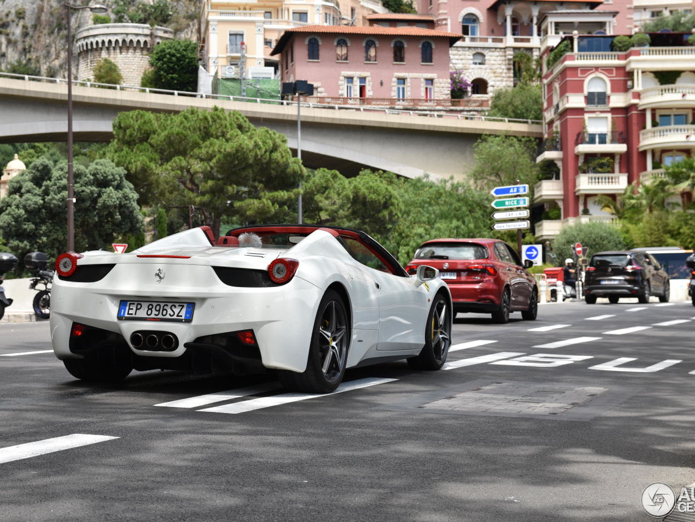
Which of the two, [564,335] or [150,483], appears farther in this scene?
[564,335]

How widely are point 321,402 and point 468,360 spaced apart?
4328mm

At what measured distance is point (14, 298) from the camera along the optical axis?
3006 cm

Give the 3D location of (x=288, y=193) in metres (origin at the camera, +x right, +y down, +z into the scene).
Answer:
(-3.15, -3.57, 56.79)

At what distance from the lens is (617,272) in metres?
33.2

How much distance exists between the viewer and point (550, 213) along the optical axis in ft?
241

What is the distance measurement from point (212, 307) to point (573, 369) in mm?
4681

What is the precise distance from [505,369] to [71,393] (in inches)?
178

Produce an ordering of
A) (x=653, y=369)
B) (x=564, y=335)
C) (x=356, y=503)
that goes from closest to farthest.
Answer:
1. (x=356, y=503)
2. (x=653, y=369)
3. (x=564, y=335)

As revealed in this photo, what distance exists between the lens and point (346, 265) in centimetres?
831

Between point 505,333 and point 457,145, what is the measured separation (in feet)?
189

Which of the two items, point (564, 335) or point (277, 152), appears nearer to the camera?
point (564, 335)

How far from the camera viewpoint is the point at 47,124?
2259 inches

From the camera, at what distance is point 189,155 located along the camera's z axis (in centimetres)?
5494

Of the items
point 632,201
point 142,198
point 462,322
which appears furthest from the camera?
point 632,201

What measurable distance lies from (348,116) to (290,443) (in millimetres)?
61960

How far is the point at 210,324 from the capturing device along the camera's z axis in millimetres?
7357

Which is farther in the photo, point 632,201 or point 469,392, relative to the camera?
point 632,201

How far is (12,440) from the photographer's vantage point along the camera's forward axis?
5.57 metres

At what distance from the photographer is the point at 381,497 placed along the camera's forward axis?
4517mm

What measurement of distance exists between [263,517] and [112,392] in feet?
13.1

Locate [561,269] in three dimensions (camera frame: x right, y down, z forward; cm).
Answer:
(942, 38, 4722)

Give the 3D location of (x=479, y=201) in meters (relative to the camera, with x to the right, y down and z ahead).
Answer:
(8.50, -3.82, 69.00)
